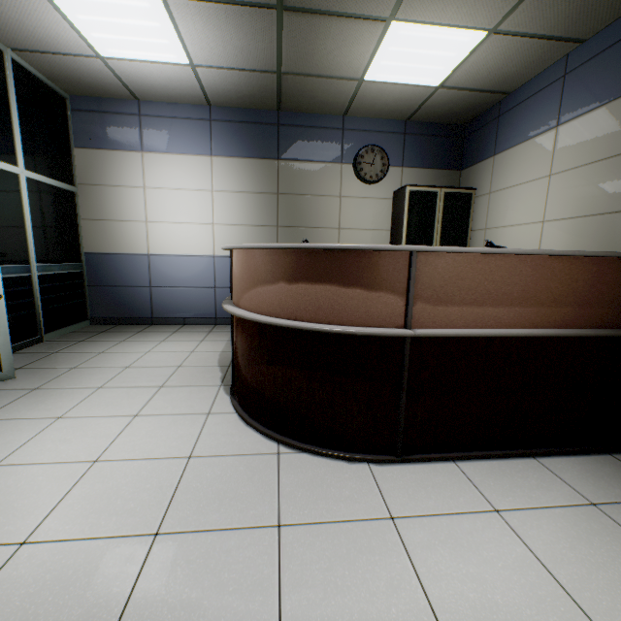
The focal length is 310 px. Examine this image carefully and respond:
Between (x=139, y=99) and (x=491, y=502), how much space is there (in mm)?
5945

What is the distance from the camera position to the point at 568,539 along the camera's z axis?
1.30m

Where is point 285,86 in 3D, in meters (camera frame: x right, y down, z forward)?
(-0.32, -2.88, 4.00)

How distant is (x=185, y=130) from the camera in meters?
4.60

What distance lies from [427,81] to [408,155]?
127 centimetres

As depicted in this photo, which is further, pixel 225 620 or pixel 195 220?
pixel 195 220

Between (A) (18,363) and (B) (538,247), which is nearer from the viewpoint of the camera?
(A) (18,363)

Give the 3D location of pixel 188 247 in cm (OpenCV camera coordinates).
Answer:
(-192, -98, 489)

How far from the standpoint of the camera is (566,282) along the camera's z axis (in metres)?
1.69

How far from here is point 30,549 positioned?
3.92 ft

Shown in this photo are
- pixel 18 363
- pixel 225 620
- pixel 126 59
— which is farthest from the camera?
pixel 126 59

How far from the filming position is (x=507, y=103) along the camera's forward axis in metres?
4.10

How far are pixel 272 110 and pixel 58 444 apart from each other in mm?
4806

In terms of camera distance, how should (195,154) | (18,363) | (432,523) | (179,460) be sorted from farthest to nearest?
(195,154), (18,363), (179,460), (432,523)

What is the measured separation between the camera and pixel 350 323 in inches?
64.9

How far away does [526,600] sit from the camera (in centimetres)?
106

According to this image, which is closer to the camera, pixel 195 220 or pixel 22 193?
pixel 22 193

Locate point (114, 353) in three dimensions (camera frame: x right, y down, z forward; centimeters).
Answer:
(-222, 49, 353)

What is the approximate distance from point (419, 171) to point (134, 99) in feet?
14.4

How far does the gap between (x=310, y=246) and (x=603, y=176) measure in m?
3.17

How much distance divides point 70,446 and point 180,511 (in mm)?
950

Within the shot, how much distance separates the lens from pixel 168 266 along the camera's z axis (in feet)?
16.1

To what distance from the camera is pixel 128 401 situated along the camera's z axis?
241cm
